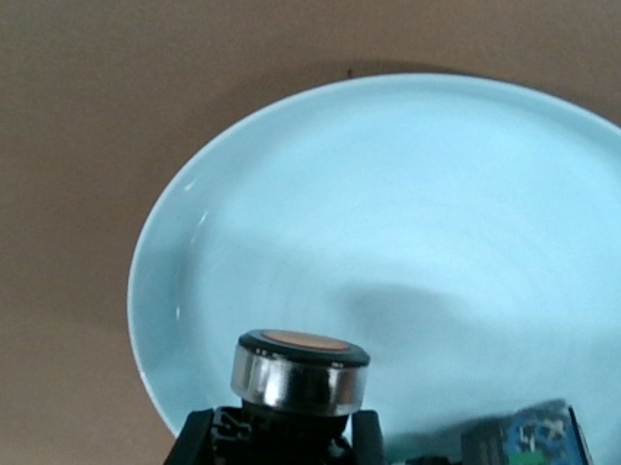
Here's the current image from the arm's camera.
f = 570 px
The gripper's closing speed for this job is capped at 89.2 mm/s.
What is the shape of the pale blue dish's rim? The rim is rounded, appearing as a smooth oval from this angle.
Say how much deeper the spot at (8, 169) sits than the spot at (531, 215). Around 30mm deeper.
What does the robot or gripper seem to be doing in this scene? It seems to be held over a plate, though the exact task isn't clear.
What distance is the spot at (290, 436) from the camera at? Roughly 136mm.
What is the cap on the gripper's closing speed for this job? The gripper's closing speed is capped at 89.2 mm/s.
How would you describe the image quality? Slightly soft and grainy, with dim lighting.
